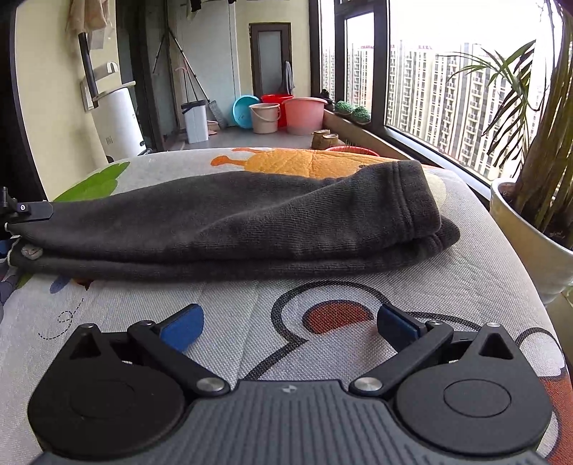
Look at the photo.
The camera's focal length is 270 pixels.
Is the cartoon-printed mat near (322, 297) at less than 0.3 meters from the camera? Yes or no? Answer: yes
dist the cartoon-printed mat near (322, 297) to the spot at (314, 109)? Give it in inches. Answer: about 87.7 inches
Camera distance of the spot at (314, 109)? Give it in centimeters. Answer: about 205.2 centimeters
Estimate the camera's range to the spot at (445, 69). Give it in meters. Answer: about 0.930 meters
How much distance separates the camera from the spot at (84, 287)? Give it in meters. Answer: about 0.162 meters
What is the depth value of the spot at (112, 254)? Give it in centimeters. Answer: about 17.6 centimeters
